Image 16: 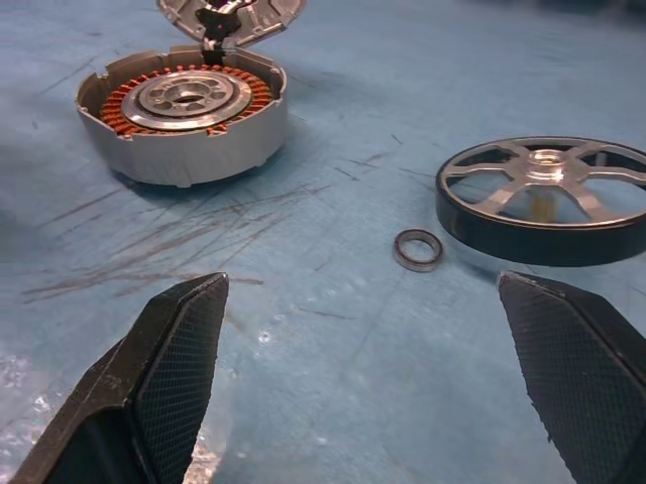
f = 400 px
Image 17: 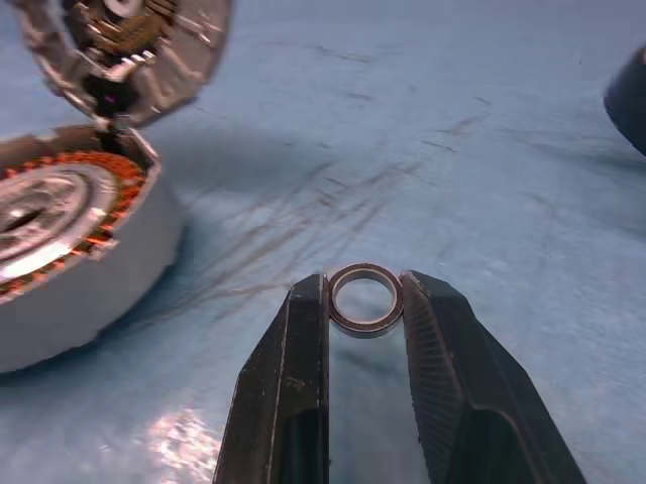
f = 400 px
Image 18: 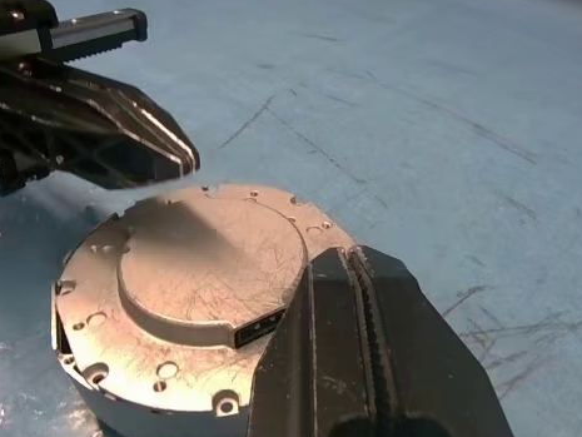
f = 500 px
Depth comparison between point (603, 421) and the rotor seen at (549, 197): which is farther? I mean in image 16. The rotor seen at (549, 197).
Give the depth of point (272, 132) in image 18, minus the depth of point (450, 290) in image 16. 14.1 centimetres.
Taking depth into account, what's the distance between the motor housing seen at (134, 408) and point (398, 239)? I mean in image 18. 14.3 centimetres.
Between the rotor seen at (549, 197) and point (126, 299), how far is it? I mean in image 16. 17.0 centimetres.
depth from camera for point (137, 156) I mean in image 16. 17.1 centimetres.
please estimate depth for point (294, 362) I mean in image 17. 6.8 centimetres.
